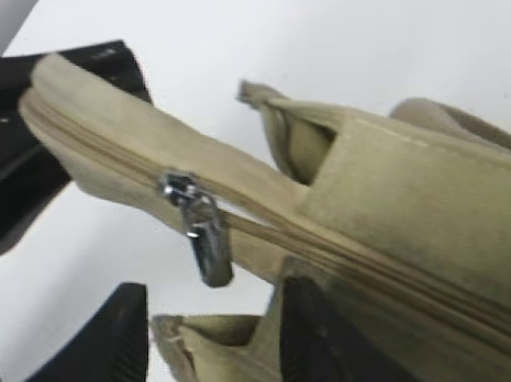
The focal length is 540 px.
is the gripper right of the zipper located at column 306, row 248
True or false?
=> False
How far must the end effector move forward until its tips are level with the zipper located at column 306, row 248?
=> Looks like 0.9 inches.
